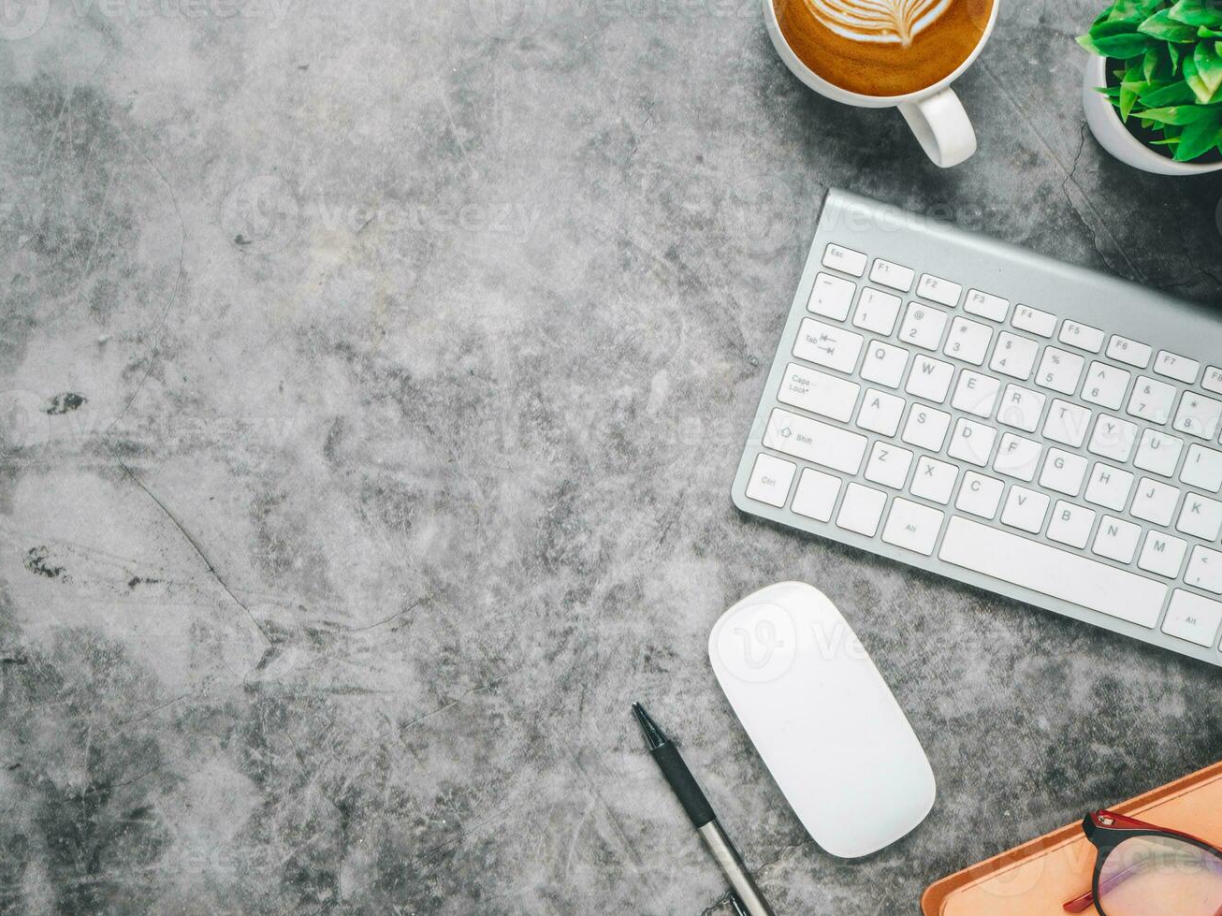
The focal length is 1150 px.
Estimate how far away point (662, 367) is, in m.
0.484
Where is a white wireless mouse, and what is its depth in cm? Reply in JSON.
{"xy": [821, 720], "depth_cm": 45.8}
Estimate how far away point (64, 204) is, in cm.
48.7
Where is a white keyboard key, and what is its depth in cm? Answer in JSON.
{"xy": [1053, 572], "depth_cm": 45.5}
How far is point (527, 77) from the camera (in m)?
0.486
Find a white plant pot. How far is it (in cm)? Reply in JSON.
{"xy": [1123, 134], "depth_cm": 44.8}
